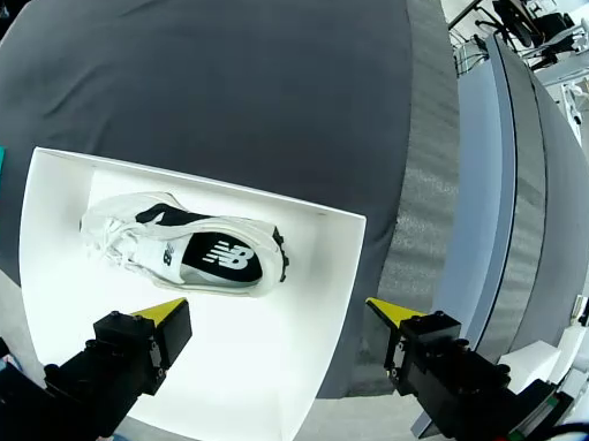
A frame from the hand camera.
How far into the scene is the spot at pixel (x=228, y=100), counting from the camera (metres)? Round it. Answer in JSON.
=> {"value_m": 0.31}
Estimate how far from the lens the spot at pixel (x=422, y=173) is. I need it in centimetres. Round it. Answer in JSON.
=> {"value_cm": 36}
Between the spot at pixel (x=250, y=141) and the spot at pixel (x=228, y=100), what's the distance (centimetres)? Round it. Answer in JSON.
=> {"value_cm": 7}
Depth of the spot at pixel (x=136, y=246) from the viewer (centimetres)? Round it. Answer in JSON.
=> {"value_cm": 22}
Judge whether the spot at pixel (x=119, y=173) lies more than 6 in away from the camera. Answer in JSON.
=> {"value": true}
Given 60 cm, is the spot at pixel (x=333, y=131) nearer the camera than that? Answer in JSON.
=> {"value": true}
